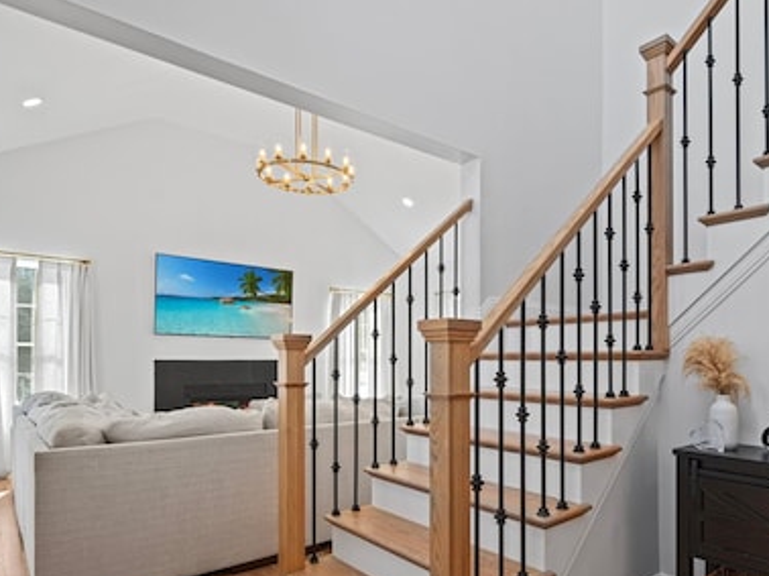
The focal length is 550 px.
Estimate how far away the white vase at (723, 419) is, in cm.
213.3
